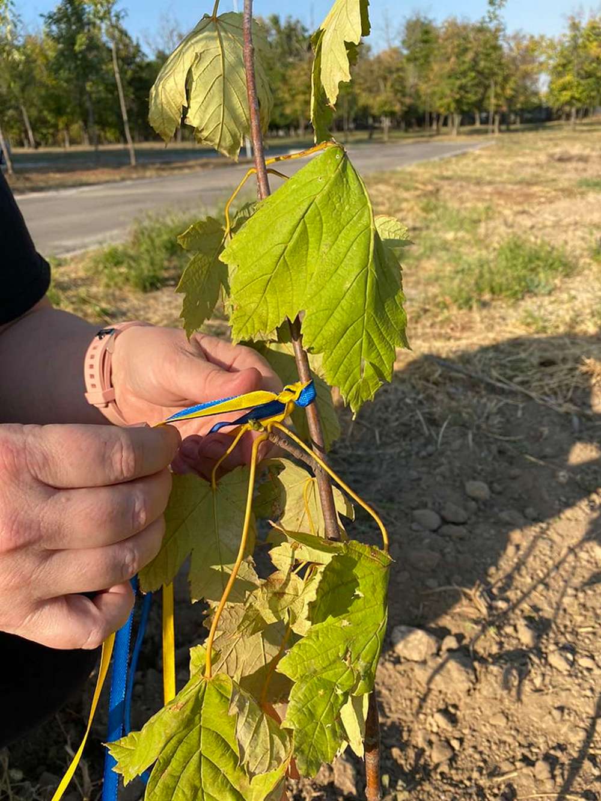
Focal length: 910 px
Q1. Estimate the actual length of the leaf with holes seen at <336, 651>. (in metres)
A1. It's 0.117 metres long.

Q2. I'd like to know the width of the yellowing leaf seen at <321, 274>. (in metres)
A2. My estimate is 0.112 metres.

Q3. The leaf with holes seen at <336, 651> from the yellowing leaf seen at <321, 274>, distance? (in metres)
A3. Roughly 0.186 metres.

Q4. Estimate the camera's range to the yellowing leaf seen at <321, 274>. (in metres)
A4. Estimated at 0.434 metres.

Q5. Checking: how far is the leaf with holes seen at <336, 651> from my camera right now? (in metres)
A5. Around 0.455 metres.

